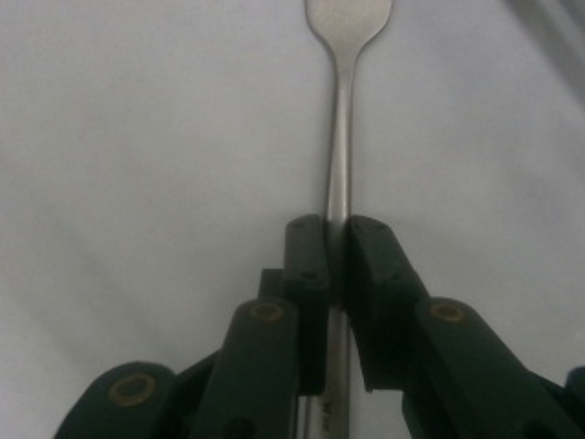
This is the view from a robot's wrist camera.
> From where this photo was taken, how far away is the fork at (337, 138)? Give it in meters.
That's 0.108 m.
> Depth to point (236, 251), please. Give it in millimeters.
It's 111 mm away.
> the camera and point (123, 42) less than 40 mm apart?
no
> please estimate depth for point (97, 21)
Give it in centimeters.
Looks like 10.8 cm.
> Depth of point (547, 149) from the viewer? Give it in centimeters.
It's 10.7 cm away.
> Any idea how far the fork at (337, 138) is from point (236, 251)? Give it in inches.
roughly 1.6 in
